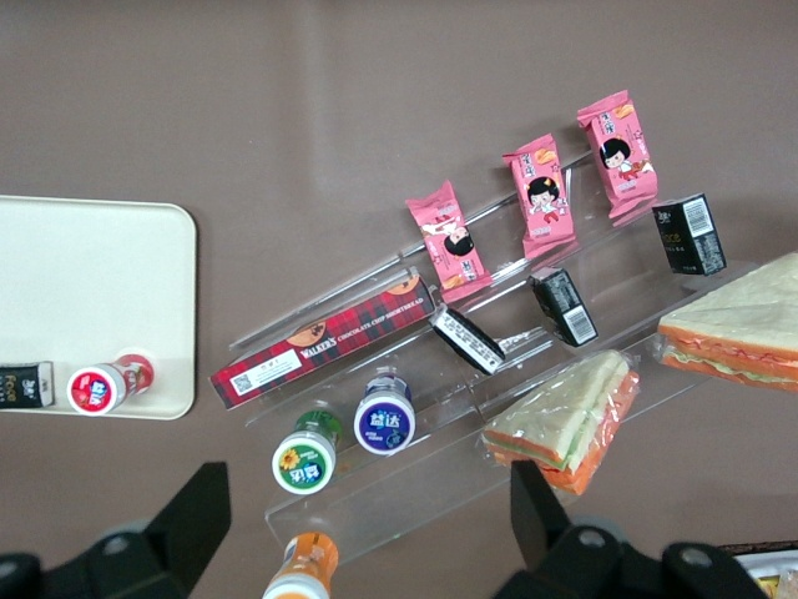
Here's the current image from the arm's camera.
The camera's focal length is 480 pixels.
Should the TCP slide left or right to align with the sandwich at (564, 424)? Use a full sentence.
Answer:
Relative to the end effector, the sandwich at (564, 424) falls on the right.
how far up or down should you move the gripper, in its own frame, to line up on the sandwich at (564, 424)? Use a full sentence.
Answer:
The gripper's vertical error to the sandwich at (564, 424), expressed in its own frame, is 6.5 cm down.
